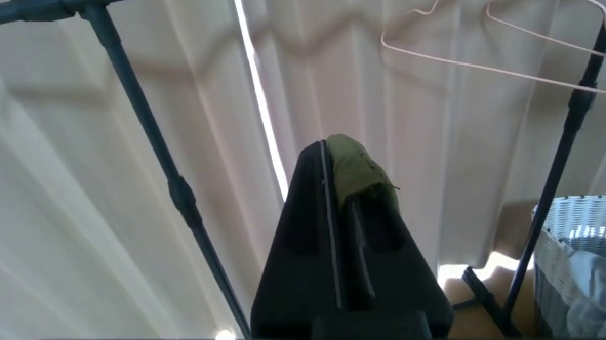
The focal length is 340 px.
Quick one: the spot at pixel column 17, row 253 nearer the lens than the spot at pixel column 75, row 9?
no

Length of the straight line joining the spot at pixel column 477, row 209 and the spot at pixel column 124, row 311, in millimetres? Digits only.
1083

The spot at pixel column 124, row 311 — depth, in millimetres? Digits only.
974

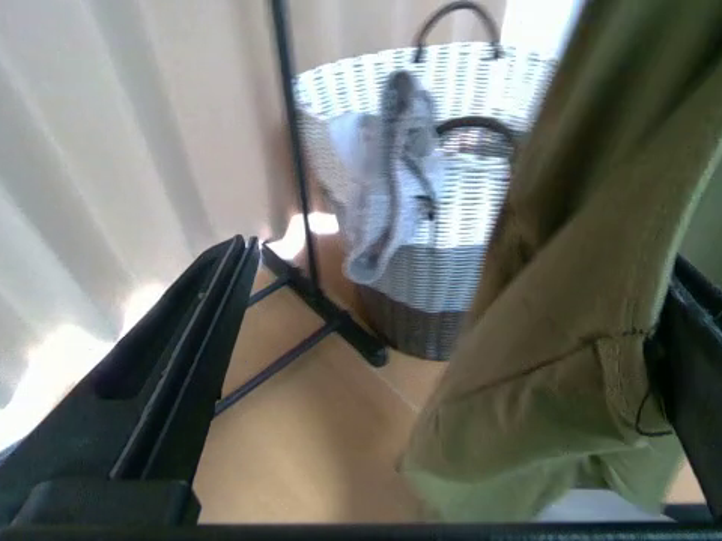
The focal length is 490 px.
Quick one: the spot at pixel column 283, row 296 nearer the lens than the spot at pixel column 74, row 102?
no

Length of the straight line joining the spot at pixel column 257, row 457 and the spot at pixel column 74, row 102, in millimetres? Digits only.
590

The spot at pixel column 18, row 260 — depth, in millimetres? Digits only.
759

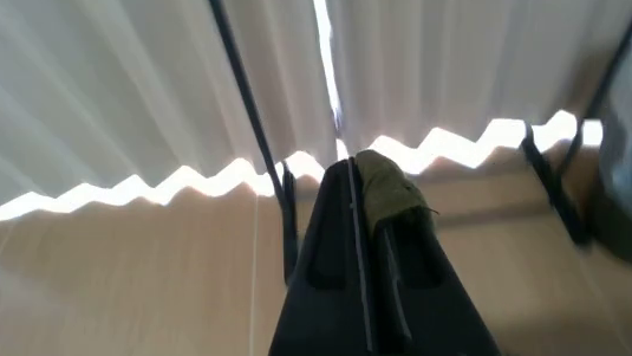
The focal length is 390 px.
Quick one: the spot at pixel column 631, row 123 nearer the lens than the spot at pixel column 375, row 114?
yes

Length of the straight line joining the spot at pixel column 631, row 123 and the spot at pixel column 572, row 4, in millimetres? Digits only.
319

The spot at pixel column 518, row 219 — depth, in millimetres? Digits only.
1013

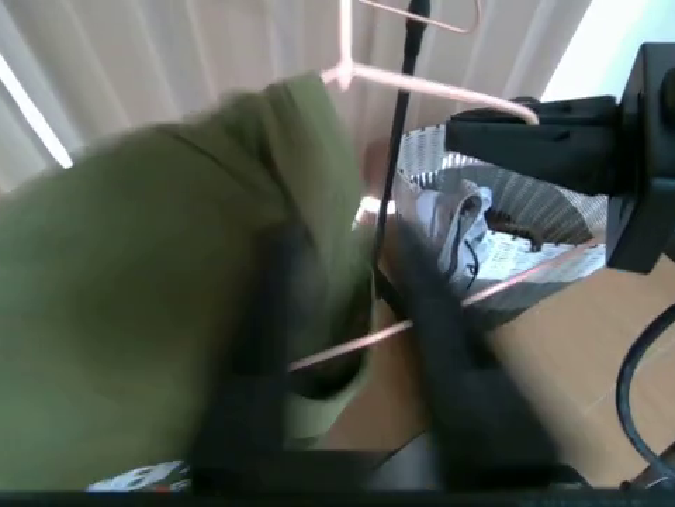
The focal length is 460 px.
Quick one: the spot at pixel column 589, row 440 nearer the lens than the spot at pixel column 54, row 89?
no

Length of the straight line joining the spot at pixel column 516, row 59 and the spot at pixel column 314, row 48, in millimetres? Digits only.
713

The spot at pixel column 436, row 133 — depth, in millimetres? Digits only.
1071

